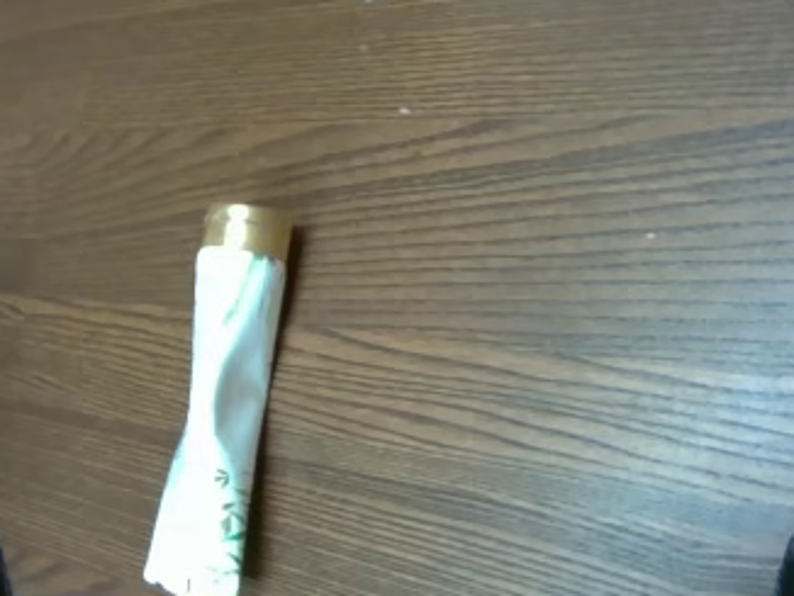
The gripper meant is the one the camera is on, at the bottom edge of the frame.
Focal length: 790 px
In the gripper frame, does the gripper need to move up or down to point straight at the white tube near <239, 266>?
down
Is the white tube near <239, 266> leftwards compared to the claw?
yes
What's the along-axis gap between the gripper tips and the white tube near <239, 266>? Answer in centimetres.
31.1 cm
